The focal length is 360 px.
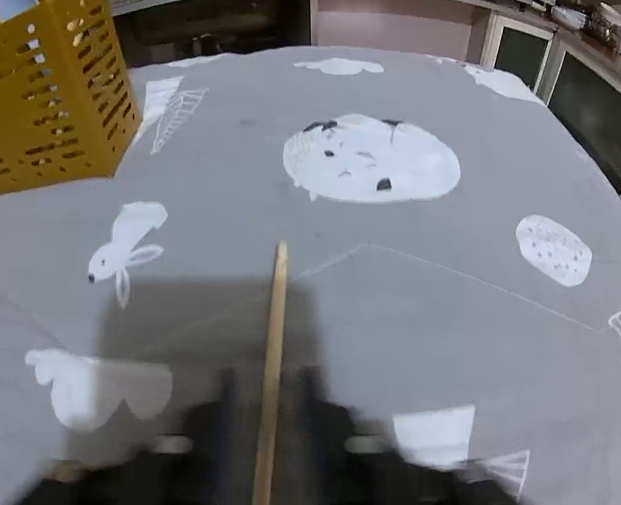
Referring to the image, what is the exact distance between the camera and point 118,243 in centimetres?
17.3

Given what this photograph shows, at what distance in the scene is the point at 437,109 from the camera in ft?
0.877

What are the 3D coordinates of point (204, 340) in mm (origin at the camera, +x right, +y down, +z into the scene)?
(-44, 37, 143)

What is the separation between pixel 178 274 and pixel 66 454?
0.327ft

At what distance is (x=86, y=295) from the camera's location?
0.502 feet

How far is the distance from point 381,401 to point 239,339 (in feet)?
0.208

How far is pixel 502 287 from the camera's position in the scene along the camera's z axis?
0.537ft

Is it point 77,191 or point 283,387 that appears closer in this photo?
point 283,387

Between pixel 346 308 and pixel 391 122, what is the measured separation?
15.8 cm

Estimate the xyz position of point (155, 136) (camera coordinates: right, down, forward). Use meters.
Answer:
(-0.111, -0.088, 0.237)

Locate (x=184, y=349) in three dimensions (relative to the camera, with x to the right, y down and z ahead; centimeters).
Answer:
(-5.2, 4.0, 13.9)

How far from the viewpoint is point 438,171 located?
0.217 m

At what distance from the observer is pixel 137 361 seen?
0.135 metres

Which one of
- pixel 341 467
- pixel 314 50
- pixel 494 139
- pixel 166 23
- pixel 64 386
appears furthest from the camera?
pixel 166 23

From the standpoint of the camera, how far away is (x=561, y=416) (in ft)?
0.398

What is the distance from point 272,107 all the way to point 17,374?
9.48 inches

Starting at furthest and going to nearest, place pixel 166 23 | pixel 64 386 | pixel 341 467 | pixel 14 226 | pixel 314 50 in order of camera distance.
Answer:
pixel 166 23
pixel 314 50
pixel 14 226
pixel 64 386
pixel 341 467

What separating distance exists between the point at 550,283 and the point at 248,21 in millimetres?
1006

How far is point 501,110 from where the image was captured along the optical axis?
282mm

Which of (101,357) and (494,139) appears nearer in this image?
(101,357)

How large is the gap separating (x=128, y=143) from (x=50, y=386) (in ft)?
0.600

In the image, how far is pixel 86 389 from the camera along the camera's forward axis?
124mm

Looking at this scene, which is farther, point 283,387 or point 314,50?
point 314,50
